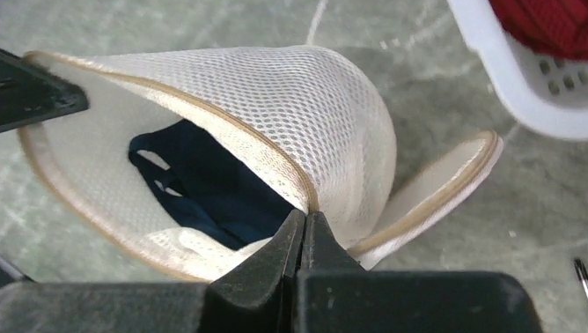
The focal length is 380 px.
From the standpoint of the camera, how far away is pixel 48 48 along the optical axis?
0.52m

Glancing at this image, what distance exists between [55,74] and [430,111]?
256 millimetres

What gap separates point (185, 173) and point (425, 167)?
0.574 feet

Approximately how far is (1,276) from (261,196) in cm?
41.0

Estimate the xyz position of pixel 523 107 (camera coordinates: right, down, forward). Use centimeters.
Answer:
(10.8, -2.8, 17.2)

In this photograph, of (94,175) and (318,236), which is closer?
(318,236)

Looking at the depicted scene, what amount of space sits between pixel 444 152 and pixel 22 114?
275 millimetres

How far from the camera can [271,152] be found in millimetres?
161

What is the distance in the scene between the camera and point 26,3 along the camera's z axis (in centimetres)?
55.0

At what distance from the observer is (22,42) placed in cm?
54.2

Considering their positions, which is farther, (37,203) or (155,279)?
(37,203)

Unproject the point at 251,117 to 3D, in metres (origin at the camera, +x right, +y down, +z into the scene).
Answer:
(-0.019, -0.022, 0.173)

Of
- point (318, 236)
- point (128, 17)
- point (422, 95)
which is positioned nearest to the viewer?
point (318, 236)

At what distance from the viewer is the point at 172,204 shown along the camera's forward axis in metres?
0.26

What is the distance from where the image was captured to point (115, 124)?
26.1 cm

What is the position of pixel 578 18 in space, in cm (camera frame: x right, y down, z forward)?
(16.2, -8.4, 20.4)

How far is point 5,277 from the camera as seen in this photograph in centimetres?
48.2

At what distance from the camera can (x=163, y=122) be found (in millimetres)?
271

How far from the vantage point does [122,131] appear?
26.4cm

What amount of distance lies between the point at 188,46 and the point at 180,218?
0.737 ft

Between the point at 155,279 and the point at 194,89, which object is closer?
the point at 194,89

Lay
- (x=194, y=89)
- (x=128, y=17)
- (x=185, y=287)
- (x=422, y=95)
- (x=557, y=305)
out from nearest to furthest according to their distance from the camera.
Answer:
1. (x=185, y=287)
2. (x=194, y=89)
3. (x=557, y=305)
4. (x=422, y=95)
5. (x=128, y=17)

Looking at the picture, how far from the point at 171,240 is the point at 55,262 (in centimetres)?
29.5
